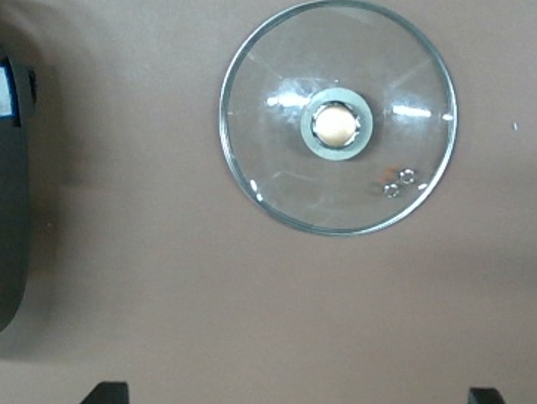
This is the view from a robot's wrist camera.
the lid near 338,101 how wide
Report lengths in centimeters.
Roughly 24.1 centimeters
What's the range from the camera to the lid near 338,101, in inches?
Roughly 21.2 inches
